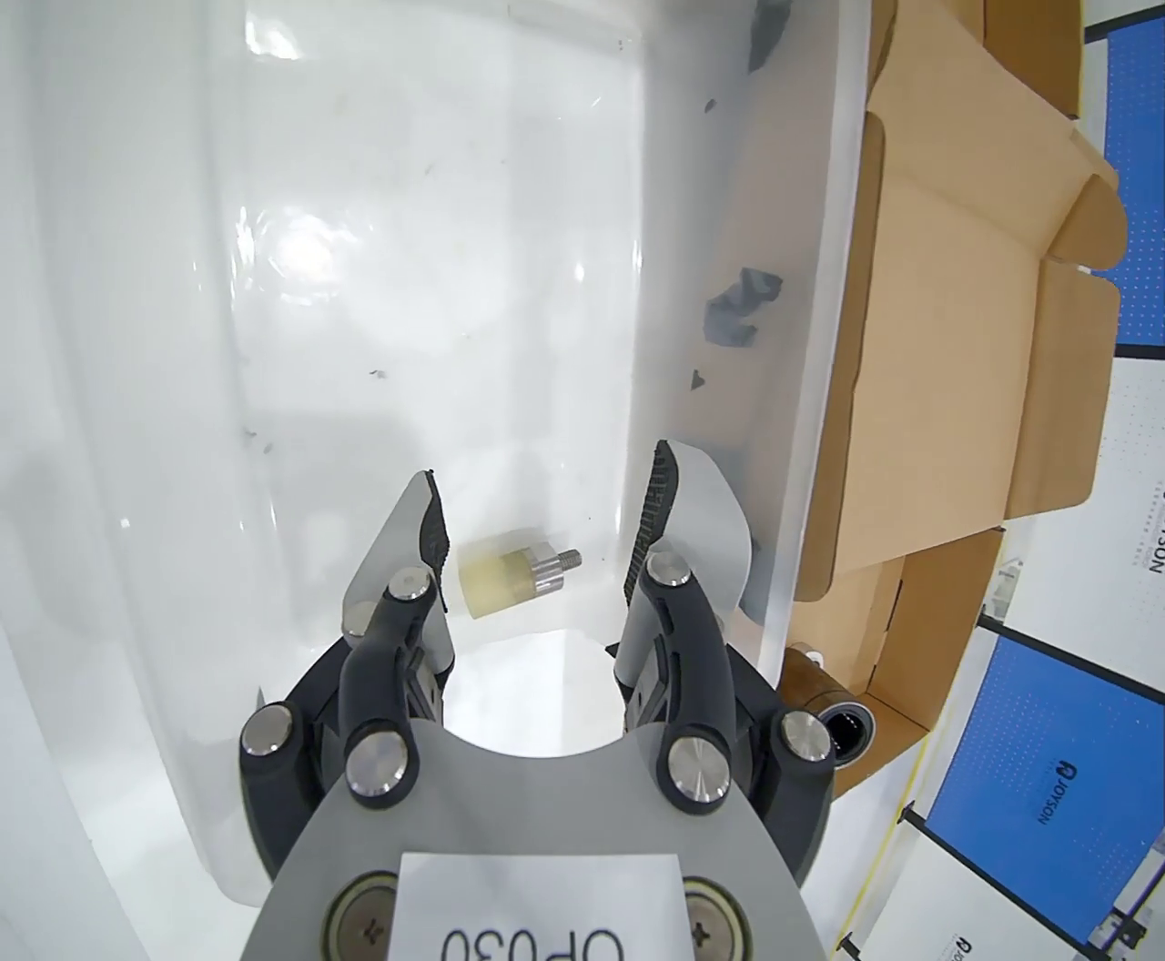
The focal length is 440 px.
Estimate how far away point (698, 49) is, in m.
0.160
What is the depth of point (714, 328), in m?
0.168
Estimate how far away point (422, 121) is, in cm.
16.2
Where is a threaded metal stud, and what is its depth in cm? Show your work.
Pixel: (511, 578)
Edge pixels: (460, 586), (572, 548)
Apparent span = sqrt((572 - 460)**2 + (586 - 548)**2) = 118 px
Actual span ~ 5.7 cm
Depth = focal length * actual span / apparent span = 440 * 5.7 / 118 = 21.3 cm
